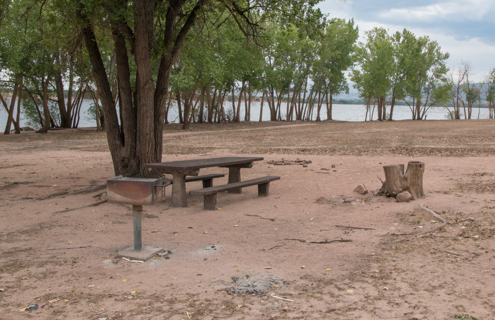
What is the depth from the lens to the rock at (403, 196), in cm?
689.5
